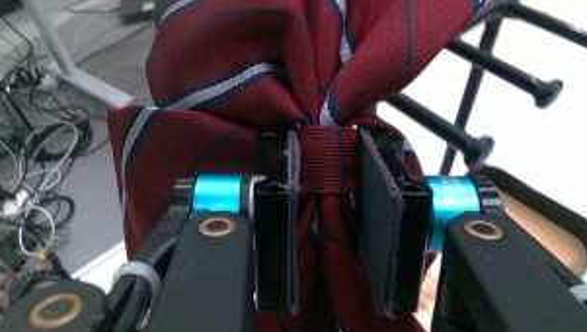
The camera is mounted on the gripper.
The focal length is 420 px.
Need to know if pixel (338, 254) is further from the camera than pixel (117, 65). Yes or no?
No
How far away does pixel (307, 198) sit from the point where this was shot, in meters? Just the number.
0.090
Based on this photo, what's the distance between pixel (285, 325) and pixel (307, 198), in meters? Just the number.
0.027
